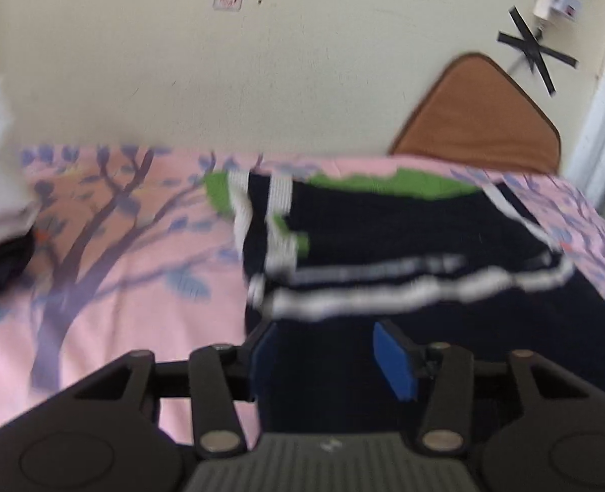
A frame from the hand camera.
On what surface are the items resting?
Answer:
A pink cloth with a tree pattern
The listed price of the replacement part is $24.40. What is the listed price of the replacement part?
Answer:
The listed price of the replacement part is $24.40.
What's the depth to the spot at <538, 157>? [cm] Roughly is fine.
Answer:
62cm
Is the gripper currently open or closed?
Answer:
The gripper is open.
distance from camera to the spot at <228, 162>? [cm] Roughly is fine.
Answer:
48cm
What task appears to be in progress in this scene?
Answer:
The robot appears to be folding or arranging a piece of fabric.
